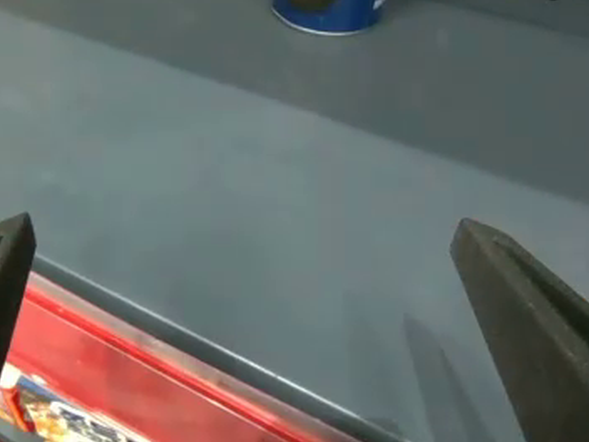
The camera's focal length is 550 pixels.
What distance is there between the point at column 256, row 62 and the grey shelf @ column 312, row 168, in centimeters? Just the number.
8.0
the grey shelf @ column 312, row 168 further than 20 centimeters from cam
Yes.
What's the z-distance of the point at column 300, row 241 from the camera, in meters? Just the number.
0.238
